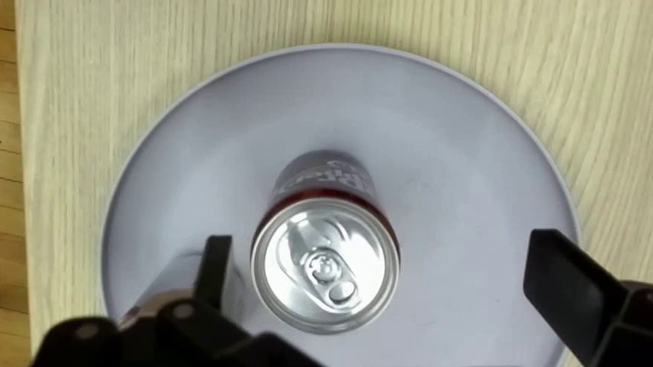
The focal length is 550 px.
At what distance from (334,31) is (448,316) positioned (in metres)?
0.172

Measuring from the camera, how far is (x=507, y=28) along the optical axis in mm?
288

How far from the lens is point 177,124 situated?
11.39 inches

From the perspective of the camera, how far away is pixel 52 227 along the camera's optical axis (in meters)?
0.310

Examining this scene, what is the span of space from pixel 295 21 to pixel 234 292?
0.497 ft

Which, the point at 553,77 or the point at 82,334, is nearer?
the point at 82,334

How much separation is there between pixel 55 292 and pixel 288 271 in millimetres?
192

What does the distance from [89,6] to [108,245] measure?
0.131 metres

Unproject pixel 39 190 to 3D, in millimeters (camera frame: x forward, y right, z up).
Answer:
(305, -167, -4)

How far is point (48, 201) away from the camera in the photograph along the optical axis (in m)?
0.306

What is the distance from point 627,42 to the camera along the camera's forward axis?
0.949 feet

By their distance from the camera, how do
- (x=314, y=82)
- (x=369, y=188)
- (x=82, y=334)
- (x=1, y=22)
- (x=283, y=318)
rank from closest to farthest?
(x=82, y=334) < (x=283, y=318) < (x=369, y=188) < (x=314, y=82) < (x=1, y=22)

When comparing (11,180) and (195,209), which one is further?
(11,180)

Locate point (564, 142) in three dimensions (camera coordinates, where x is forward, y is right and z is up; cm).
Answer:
(30.0, 12.4, 2.1)

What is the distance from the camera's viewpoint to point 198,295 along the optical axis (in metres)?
0.122

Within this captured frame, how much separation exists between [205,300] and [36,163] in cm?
23.0

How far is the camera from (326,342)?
1.065 feet

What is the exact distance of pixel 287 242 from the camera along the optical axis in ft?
0.668

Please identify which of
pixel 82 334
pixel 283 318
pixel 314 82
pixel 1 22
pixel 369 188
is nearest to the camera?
pixel 82 334

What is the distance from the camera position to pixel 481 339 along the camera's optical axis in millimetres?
323

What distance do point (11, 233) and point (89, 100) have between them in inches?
36.17

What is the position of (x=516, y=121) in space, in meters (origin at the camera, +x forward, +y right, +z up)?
(0.293, 0.097, 0.032)

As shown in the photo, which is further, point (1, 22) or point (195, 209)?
point (1, 22)
